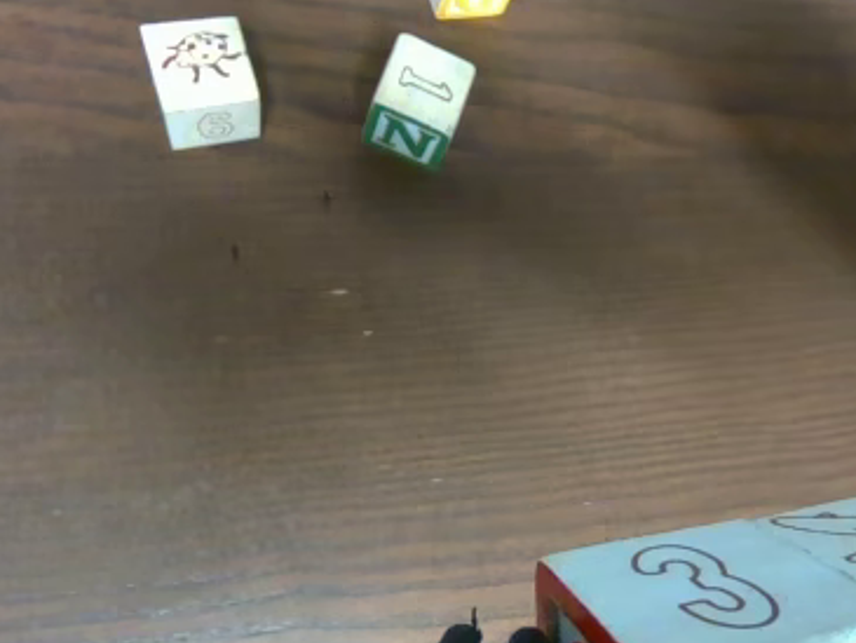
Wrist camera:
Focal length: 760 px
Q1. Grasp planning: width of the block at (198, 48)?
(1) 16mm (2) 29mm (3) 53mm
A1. (2)

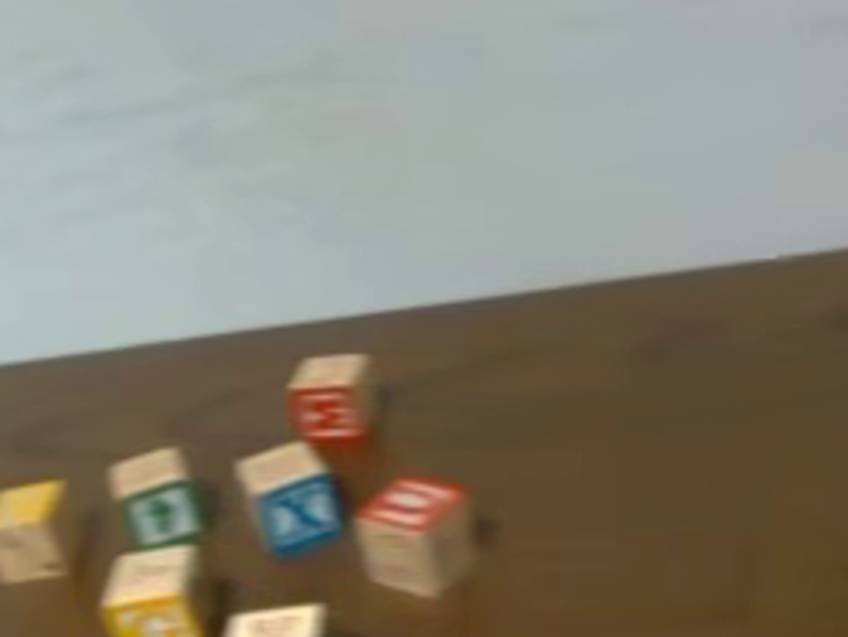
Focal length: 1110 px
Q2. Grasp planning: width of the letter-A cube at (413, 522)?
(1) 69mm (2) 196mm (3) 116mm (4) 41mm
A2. (4)

